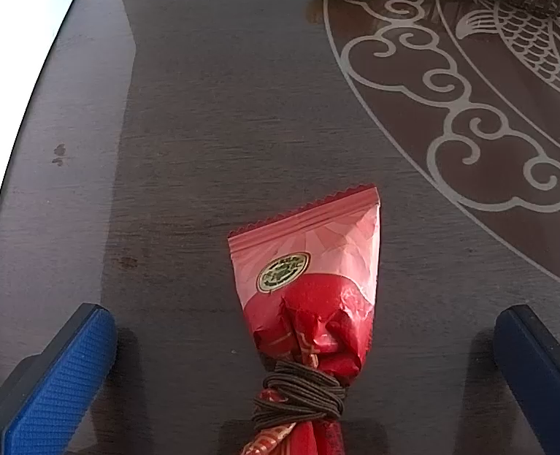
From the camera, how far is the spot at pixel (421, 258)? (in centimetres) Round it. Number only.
13
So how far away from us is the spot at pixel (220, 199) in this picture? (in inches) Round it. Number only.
5
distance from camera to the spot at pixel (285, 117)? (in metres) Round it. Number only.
0.15
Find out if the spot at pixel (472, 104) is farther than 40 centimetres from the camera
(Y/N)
N
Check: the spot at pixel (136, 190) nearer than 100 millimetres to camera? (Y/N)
N
